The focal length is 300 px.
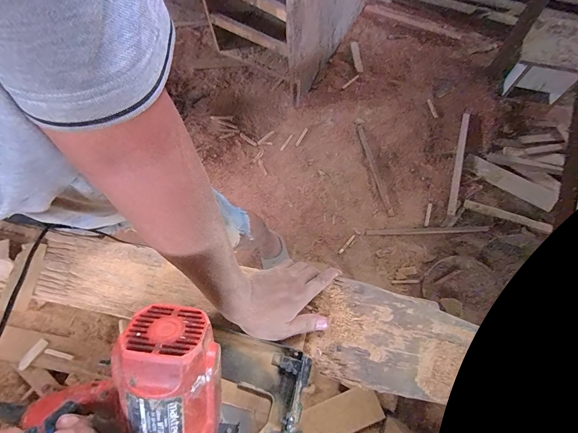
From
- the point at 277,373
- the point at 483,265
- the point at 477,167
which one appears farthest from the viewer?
the point at 477,167

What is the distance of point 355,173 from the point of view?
139.3cm

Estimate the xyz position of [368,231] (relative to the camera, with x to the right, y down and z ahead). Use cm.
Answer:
(34.1, 6.5, 127.3)

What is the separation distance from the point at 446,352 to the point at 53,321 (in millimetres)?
1401

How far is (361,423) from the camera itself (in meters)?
0.974

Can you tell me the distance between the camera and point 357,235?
49.58 inches

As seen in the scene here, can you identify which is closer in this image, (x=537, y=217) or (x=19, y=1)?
(x=19, y=1)

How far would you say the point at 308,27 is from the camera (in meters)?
1.182

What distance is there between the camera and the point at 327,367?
43.0 cm

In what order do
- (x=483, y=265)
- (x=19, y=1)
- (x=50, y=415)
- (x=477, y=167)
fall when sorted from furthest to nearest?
(x=477, y=167)
(x=483, y=265)
(x=50, y=415)
(x=19, y=1)

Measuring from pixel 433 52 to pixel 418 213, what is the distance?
0.989 meters

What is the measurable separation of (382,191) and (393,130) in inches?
13.93

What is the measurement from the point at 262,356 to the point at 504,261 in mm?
1151

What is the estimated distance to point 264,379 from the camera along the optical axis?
16.08 inches

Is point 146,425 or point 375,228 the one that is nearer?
point 146,425

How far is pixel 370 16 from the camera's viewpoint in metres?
1.777

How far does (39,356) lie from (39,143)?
4.198 ft

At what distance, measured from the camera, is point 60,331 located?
115.6cm

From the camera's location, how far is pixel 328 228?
1.280 metres

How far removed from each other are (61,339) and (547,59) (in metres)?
2.323

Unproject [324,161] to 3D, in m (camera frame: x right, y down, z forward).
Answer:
(0.168, -0.263, 1.419)

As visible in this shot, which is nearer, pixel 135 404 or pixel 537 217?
pixel 135 404

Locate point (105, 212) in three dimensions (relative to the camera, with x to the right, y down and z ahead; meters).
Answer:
(-0.301, -0.006, 0.487)
